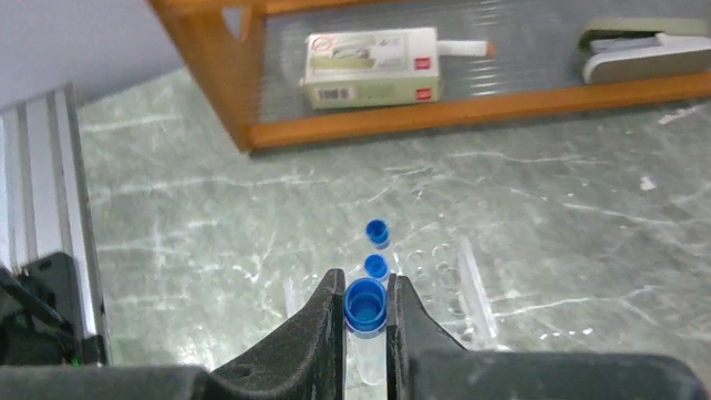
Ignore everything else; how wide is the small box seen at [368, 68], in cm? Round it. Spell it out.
Six centimetres
